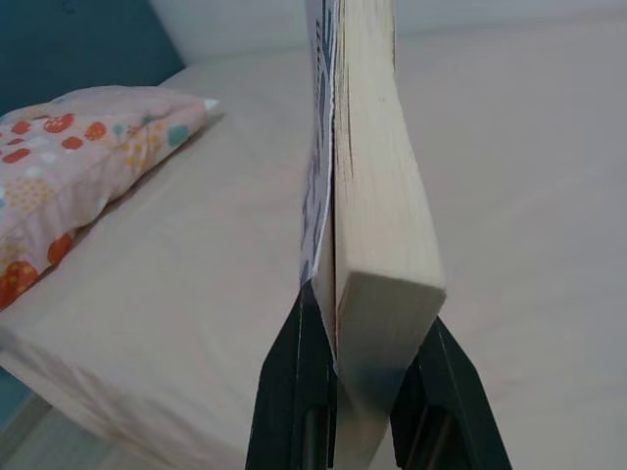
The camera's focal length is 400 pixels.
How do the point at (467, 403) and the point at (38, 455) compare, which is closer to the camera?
The point at (467, 403)

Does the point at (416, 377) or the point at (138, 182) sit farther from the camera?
The point at (138, 182)

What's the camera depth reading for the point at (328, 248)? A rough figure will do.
75 millimetres

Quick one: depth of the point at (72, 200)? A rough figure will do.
586 millimetres

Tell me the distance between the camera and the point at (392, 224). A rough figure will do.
65 millimetres

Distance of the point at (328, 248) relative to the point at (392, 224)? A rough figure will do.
15 millimetres

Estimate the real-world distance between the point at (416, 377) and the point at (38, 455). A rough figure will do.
1192 millimetres

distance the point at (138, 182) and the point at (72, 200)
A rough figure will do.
142 millimetres

